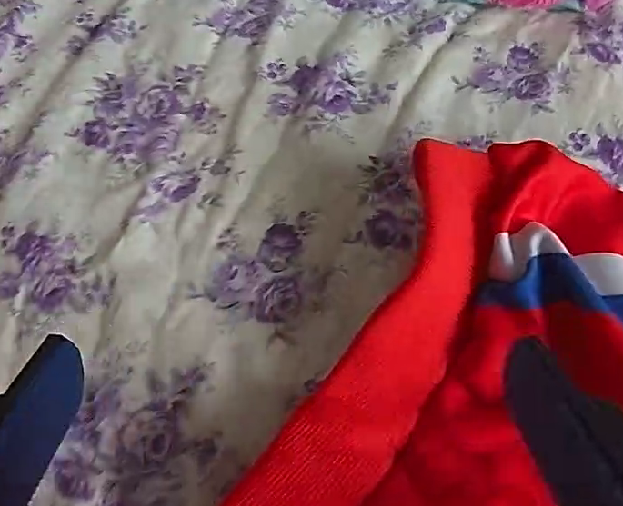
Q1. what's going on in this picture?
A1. a gripper with dark fingers is over a pale sheet with purple flowers, next to a crumpled piece of red fabric with white and blue stripes.

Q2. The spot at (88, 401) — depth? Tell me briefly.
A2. Estimated at 20.1 cm.

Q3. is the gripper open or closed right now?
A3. the gripper is open, with its two fingers spread wide apart.

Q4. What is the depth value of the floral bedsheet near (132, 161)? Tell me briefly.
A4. Roughly 25.9 cm from the viewpoint.

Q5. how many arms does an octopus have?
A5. an octopus has eight arms.

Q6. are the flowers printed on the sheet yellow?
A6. no, they're purple

